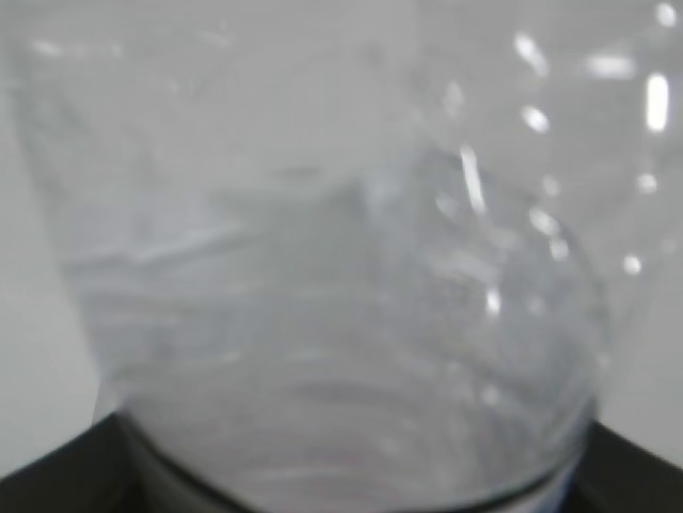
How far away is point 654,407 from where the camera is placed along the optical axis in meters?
0.308

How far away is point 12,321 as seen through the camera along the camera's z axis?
1.080 feet
